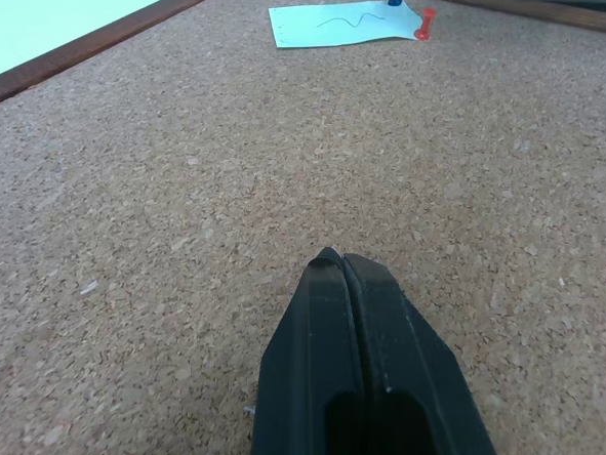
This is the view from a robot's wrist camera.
So how far away from us is point (76, 372) in this picture? Report lengths in cm. A rough figure will do.
Answer:
9
Range to point (247, 224)? Report lengths in cm. A rough figure will do.
Answer:
12
Point (345, 125) — depth? Report lengths in cm. A rough figure will do.
Answer:
15
Can you see whether point (270, 188) or point (323, 2) is farther from the camera?
Answer:
point (323, 2)
